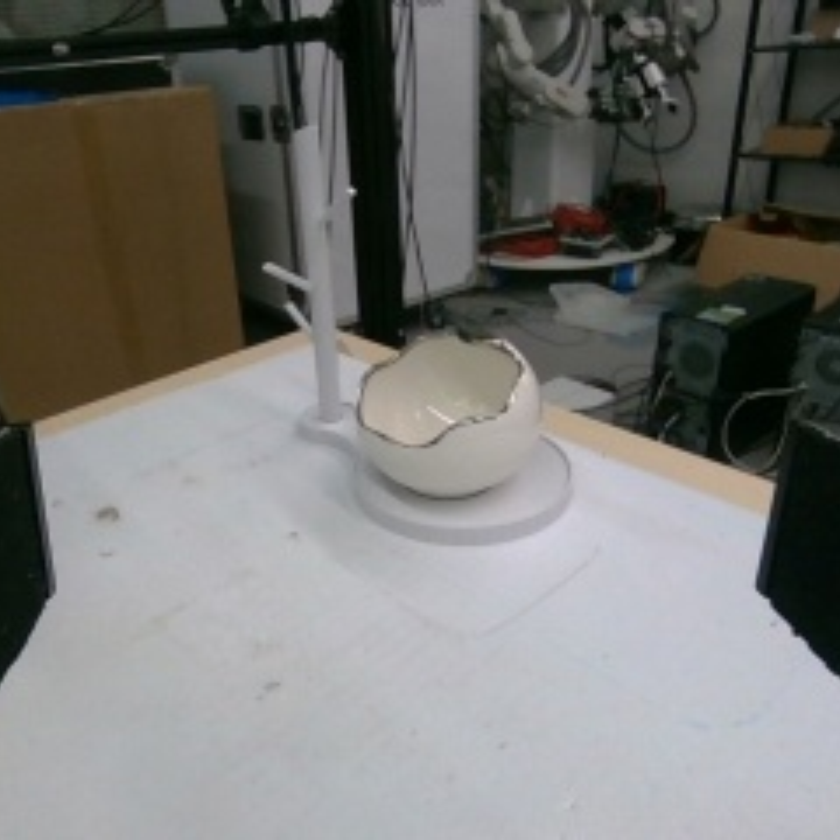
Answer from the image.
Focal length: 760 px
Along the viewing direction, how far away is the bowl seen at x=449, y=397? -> roughly 60 cm
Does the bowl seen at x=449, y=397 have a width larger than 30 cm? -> no
